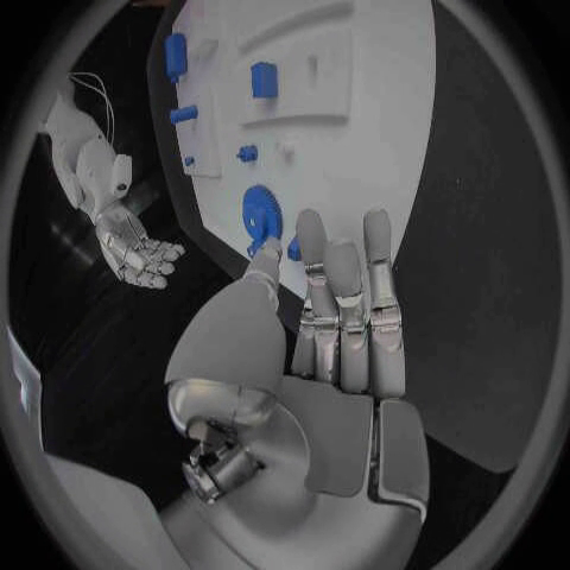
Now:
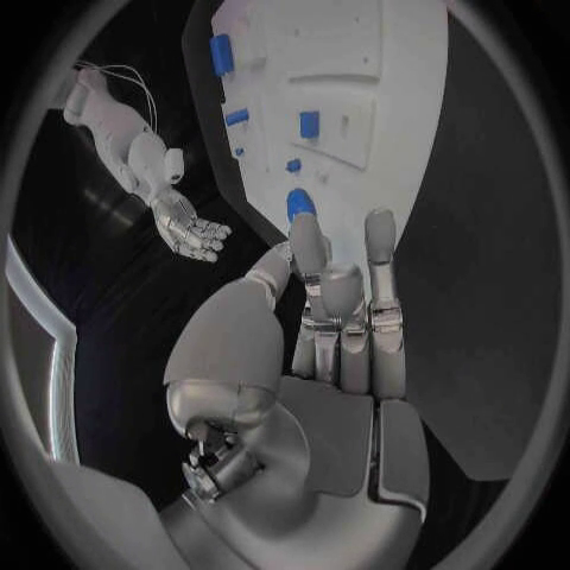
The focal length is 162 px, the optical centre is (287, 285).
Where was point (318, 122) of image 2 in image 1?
[277, 80]
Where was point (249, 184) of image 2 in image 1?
[202, 201]
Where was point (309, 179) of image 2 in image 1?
[268, 166]
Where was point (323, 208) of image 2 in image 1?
[289, 201]
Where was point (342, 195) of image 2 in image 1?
[315, 172]
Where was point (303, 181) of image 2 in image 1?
[261, 171]
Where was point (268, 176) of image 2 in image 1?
[221, 182]
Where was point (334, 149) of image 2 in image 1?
[299, 107]
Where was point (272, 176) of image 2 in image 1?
[225, 180]
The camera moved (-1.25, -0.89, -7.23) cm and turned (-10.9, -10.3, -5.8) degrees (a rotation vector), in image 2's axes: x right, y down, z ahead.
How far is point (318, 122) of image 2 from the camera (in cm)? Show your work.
Same point in image 1: (277, 80)
Lens distortion: too large to triangulate
Depth ≈ 12.9 cm
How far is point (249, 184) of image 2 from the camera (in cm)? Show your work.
Same point in image 1: (202, 201)
Lens distortion: too large to triangulate
Depth ≈ 33.4 cm
